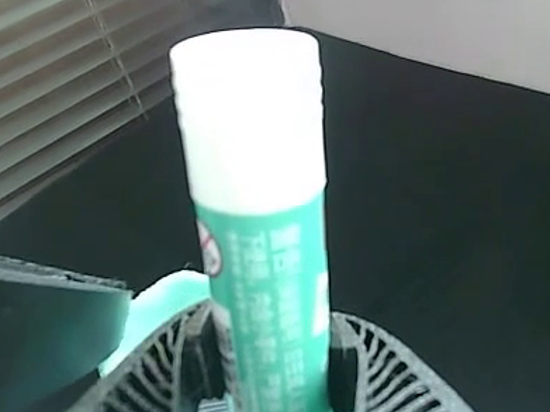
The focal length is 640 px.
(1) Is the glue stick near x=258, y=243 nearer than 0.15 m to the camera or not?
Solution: yes
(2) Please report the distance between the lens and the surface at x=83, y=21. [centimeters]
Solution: ~69.7 cm
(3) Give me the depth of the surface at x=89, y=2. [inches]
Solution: ~27.3 in
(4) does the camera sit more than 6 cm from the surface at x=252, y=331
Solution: yes
